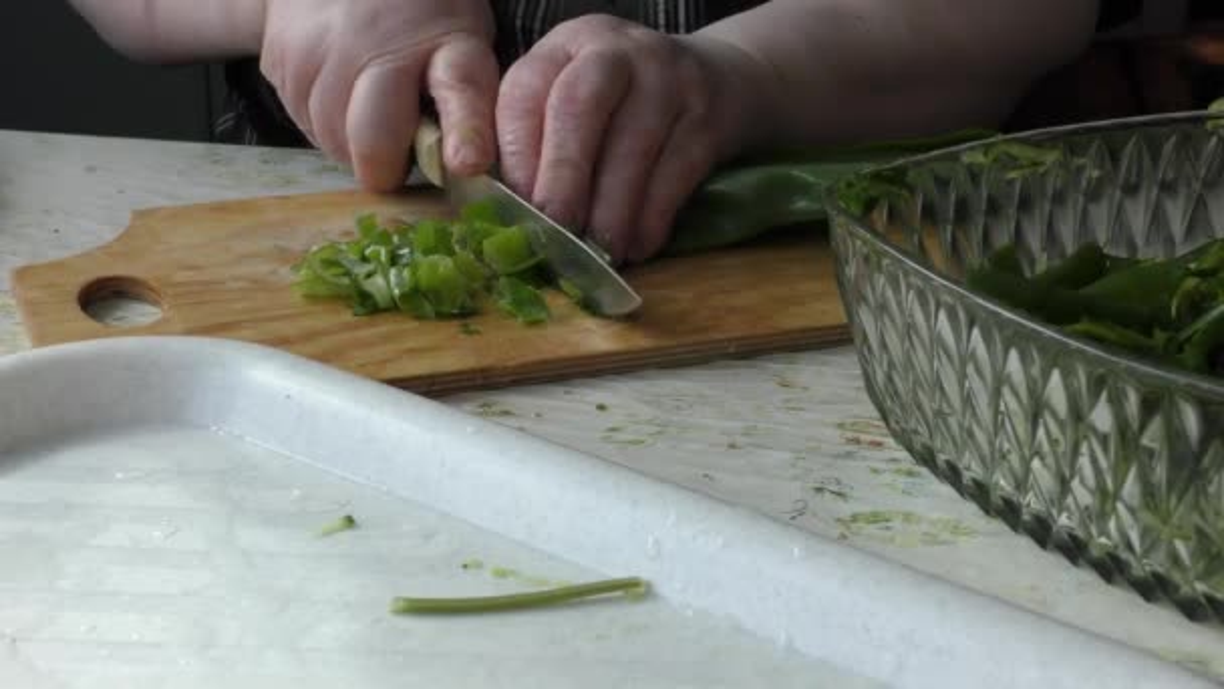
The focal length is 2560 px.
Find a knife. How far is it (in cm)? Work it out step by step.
Location: (536, 224)
Edge pixels: (415, 140), (637, 309)
Size in the image = sqrt((637 - 415)**2 + (309 - 140)**2) = 279 px
Actual size ~ 12.3 cm
Distance from the camera = focal length * actual size / size in the image = 2560 * 12.3 / 279 = 112.9 cm
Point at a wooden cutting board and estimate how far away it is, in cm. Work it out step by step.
Location: (399, 347)
Edge pixels: (13, 281), (846, 329)
Size in the image = sqrt((846 - 13)**2 + (329 - 281)**2) = 834 px
Actual size ~ 36.4 cm
Distance from the camera = focal length * actual size / size in the image = 2560 * 36.4 / 834 = 111.7 cm
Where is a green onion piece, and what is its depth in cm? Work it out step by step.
Location: (520, 599)
Edge pixels: (391, 611), (647, 587)
Size in the image = sqrt((647 - 391)**2 + (611 - 587)**2) = 257 px
Actual size ~ 8.6 cm
Distance from the camera = focal length * actual size / size in the image = 2560 * 8.6 / 257 = 85.7 cm
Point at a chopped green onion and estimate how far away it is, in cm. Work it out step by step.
Location: (433, 268)
Edge pixels: (294, 266), (572, 287)
Size in the image = sqrt((572 - 294)**2 + (287 - 266)**2) = 279 px
Actual size ~ 12.3 cm
Distance from the camera = focal length * actual size / size in the image = 2560 * 12.3 / 279 = 112.9 cm
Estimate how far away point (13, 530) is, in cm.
88.2
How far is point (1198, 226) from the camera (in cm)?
102.1
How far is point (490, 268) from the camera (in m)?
1.143
